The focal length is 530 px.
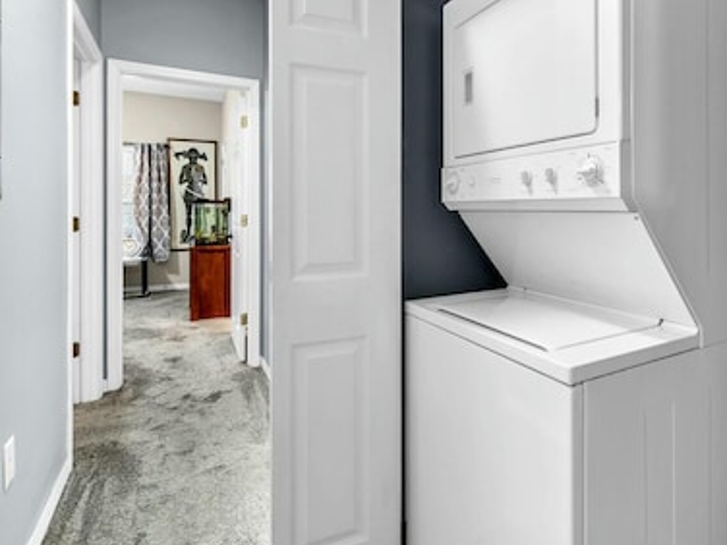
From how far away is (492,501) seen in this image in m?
1.37

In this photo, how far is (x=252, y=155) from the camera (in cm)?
397

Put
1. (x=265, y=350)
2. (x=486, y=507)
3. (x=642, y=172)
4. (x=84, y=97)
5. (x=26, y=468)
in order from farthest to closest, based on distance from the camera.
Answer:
(x=265, y=350) → (x=84, y=97) → (x=26, y=468) → (x=486, y=507) → (x=642, y=172)

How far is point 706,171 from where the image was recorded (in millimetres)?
1252

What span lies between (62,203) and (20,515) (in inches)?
48.9

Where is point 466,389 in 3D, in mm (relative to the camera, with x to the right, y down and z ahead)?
(288, 312, 1456)

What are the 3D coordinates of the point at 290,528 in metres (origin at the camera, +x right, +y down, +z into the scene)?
(-0.20, 0.75, 1.69)

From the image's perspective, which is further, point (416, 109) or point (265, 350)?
point (265, 350)

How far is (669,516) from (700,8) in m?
1.25

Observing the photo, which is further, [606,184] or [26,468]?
[26,468]

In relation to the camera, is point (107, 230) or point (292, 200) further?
point (107, 230)

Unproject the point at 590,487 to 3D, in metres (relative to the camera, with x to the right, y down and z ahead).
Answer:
(0.48, 0.44, 1.10)

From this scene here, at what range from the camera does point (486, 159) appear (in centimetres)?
157

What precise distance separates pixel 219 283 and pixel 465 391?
15.9 ft

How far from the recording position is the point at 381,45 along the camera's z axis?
5.42ft

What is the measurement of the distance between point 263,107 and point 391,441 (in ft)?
9.32

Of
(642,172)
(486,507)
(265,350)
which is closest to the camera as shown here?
(642,172)

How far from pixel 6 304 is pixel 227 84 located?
2.45 metres

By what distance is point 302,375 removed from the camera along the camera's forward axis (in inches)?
66.1

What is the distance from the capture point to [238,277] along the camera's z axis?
463 cm

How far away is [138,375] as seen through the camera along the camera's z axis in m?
4.10

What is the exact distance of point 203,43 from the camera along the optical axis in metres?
3.66

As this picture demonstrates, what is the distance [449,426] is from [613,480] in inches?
20.2
